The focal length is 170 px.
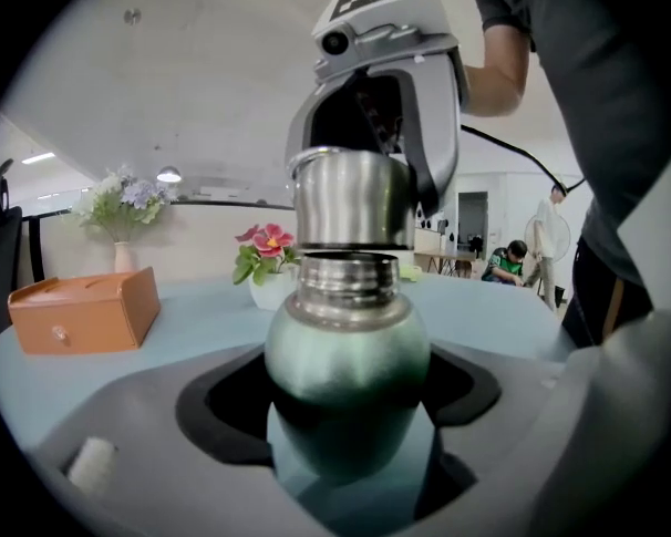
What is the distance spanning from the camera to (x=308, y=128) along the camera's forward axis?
0.081m

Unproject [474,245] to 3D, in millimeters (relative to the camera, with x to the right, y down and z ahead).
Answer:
(3440, -546, 3392)

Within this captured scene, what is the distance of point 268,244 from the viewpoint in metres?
0.245

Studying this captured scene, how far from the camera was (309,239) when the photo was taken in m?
0.066

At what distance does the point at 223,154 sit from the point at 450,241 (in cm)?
616.5

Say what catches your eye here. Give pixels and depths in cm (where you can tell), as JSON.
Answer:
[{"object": "steel lid", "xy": [350, 196], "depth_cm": 4.8}, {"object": "green travel cup", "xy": [346, 357], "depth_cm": 6.3}, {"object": "orange box", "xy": [81, 309]}]

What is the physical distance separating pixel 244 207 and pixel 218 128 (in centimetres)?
389.4

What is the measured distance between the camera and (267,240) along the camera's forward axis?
24.4 centimetres

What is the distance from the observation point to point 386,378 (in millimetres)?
63

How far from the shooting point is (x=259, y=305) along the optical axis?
0.283m

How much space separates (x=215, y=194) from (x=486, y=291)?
22.094 feet

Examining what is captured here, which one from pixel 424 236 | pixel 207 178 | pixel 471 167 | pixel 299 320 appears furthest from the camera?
pixel 207 178

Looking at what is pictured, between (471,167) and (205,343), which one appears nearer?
(205,343)

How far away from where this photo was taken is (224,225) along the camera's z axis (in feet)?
1.634

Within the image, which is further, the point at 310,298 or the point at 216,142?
the point at 216,142

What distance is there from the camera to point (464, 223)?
3471mm

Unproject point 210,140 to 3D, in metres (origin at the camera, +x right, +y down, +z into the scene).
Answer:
(-2.838, -2.872, 2.647)

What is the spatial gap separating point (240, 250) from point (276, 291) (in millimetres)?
87
